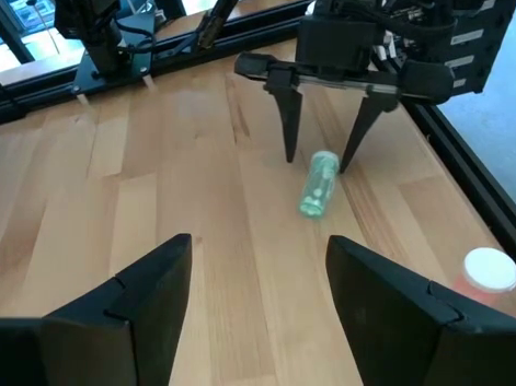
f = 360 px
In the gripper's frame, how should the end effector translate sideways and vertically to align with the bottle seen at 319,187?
7.2 centimeters right / 5.1 centimeters down

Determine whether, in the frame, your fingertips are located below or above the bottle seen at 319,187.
below

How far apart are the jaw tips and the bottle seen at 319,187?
22.9 centimeters

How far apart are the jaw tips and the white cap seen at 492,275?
17.2 centimeters

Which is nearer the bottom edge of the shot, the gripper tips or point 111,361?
point 111,361

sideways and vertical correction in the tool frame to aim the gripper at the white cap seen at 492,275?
14.2 centimeters right / 5.9 centimeters down

